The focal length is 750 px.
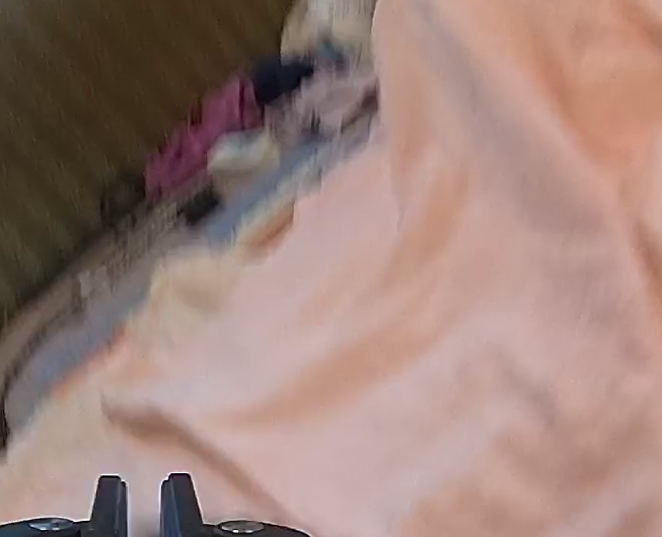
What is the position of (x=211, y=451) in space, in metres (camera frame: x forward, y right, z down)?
(0.423, -0.067, 0.105)

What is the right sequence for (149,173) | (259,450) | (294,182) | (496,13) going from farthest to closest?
(149,173)
(294,182)
(496,13)
(259,450)

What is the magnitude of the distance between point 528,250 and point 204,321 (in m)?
0.286

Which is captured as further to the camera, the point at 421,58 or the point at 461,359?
the point at 421,58

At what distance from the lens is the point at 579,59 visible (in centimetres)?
42.1

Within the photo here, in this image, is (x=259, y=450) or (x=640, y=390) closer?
(x=640, y=390)

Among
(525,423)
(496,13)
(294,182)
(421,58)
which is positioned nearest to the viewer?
(525,423)

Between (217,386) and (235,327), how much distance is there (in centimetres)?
7.6

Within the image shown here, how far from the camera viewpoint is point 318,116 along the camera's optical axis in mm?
1057

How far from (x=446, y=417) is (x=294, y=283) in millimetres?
229

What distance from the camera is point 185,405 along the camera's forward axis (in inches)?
18.22

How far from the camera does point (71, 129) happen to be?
142.7 centimetres

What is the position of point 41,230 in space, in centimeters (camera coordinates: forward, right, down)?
(140.8, -56.6, -8.0)

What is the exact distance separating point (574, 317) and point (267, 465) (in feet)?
0.584

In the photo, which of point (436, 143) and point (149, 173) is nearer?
point (436, 143)

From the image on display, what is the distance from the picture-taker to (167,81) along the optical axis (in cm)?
151.8

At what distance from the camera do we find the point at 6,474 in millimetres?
658

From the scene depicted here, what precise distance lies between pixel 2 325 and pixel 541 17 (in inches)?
48.76

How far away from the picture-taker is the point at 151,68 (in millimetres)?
1500

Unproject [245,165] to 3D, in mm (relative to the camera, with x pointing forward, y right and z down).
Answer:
(1108, -123, -152)

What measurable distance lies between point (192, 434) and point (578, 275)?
242 mm

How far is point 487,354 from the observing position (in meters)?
0.352

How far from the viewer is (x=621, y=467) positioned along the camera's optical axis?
0.784 feet
